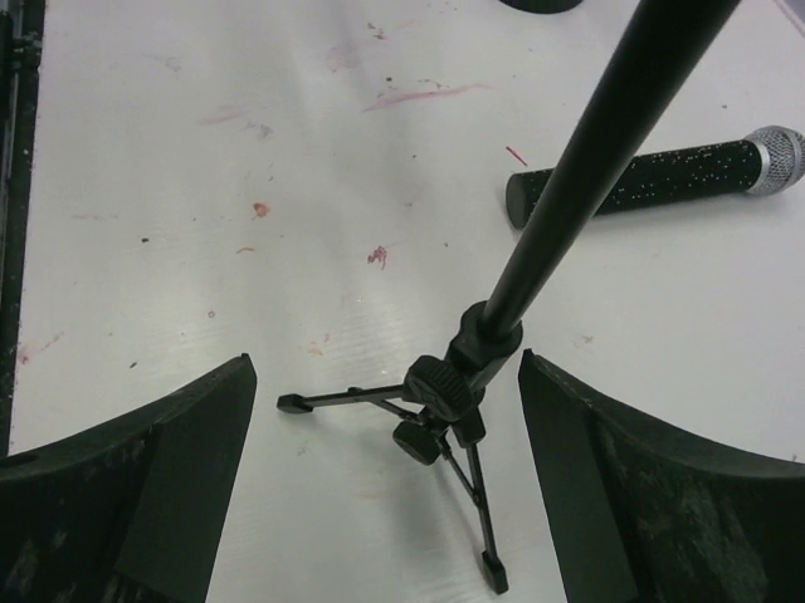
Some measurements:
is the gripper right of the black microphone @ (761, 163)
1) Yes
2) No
2)
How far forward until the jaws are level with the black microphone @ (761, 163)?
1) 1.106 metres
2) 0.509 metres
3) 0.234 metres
3)
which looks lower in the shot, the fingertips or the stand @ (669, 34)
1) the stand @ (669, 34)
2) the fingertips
2)
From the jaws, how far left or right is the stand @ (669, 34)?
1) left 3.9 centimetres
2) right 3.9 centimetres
2)
